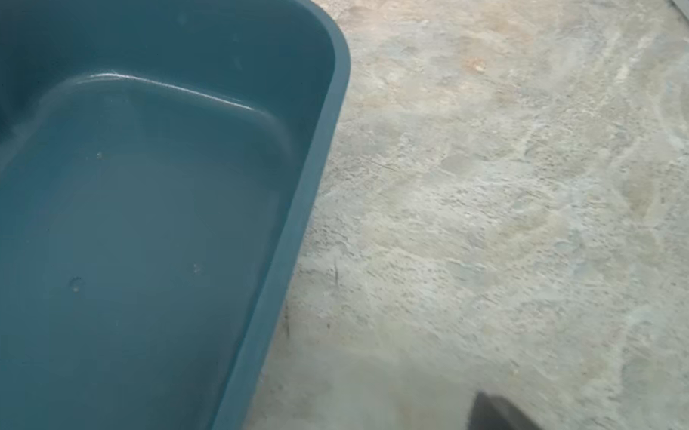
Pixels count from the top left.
camera proximity pixel x=412, y=301 vs pixel x=81, y=338	Pixel x=81, y=338.
pixel x=526, y=362 observed depth	208mm.
pixel x=673, y=330 depth value	227mm.
